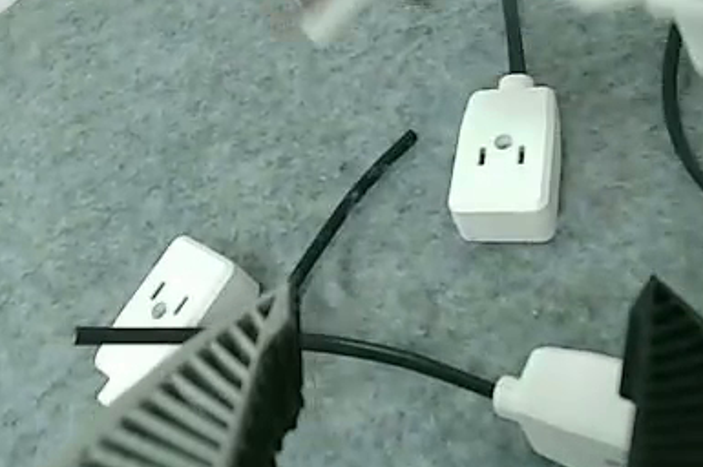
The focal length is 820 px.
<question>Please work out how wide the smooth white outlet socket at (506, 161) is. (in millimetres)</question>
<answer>approximately 31 millimetres</answer>
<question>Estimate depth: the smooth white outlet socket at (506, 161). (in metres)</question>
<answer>approximately 0.25 metres</answer>
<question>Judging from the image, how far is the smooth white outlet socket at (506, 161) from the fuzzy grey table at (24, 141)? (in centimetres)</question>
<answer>approximately 24 centimetres</answer>
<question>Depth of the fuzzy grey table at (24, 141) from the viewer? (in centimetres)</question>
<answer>approximately 37 centimetres</answer>
